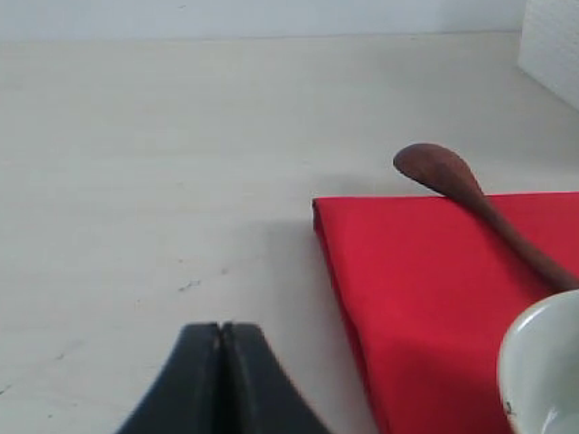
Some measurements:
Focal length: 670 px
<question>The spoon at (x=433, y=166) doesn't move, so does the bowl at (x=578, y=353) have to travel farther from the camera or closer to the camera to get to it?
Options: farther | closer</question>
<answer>farther</answer>
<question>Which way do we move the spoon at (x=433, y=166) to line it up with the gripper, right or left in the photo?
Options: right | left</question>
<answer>left</answer>
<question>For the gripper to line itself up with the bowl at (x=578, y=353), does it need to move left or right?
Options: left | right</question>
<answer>right</answer>
